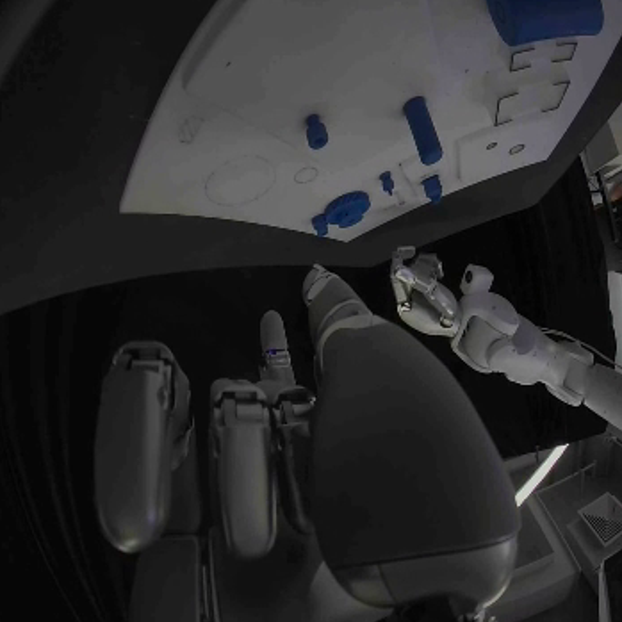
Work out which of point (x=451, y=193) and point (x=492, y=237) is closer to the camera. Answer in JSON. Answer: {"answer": "point (x=451, y=193)"}
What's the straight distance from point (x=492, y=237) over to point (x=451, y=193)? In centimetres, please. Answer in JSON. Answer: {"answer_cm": 102.7}
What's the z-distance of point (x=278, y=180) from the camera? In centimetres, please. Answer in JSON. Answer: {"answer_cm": 21.8}
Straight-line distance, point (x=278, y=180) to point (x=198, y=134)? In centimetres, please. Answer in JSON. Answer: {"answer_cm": 9.4}
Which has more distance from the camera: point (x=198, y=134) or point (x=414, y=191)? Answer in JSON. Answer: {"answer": "point (x=414, y=191)"}
